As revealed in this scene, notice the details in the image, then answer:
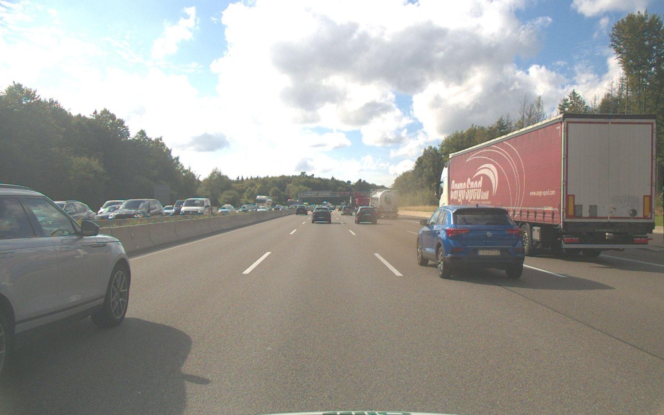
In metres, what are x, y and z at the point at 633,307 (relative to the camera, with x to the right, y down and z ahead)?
(4.56, 1.52, 8.59)

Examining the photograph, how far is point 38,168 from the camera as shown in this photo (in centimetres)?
6414

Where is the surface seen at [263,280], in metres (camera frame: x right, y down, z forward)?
(-1.50, 1.48, 11.33)

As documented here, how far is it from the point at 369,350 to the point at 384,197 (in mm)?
61273

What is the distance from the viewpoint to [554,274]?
1283cm

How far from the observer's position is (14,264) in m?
4.55

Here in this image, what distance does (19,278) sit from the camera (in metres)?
4.68

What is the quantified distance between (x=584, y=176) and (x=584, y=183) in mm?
170

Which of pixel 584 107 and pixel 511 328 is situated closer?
pixel 511 328

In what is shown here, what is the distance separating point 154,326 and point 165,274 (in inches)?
215

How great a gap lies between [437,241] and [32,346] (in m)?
9.20

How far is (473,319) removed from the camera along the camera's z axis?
7.63 metres

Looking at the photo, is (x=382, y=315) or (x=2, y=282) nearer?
(x=2, y=282)

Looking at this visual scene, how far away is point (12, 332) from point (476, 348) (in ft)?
14.4

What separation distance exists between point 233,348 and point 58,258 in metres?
1.92

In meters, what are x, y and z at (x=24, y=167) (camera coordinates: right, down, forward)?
(-34.48, -3.84, 61.57)

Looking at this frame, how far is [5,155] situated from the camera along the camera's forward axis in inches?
2330

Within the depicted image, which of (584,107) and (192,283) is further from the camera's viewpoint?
(584,107)

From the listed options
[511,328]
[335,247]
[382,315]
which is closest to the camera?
[511,328]

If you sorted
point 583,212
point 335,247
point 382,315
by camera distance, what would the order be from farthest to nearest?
point 335,247
point 583,212
point 382,315

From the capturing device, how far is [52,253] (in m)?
5.35

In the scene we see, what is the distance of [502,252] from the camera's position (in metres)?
10.3

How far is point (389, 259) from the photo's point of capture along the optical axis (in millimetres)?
15945
